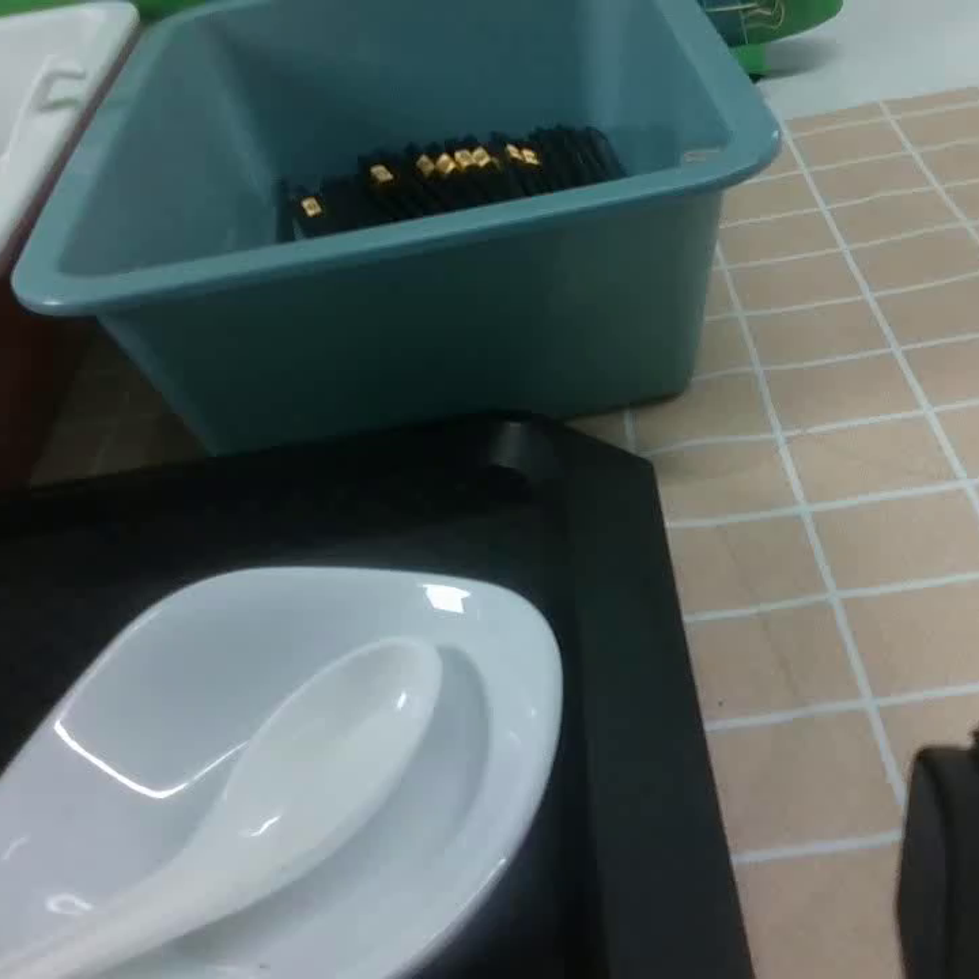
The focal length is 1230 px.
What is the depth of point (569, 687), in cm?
30.1
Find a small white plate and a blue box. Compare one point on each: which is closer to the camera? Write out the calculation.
Small white plate: pixel (135, 707), depth ≈ 30.8 cm
Blue box: pixel (434, 313), depth ≈ 37.5 cm
Depths: 30.8 < 37.5
Answer: small white plate
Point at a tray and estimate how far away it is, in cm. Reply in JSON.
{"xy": [624, 681], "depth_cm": 28.4}
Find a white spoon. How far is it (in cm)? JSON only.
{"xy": [269, 802], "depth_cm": 28.0}
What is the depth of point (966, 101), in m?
0.59
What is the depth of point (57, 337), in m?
0.47
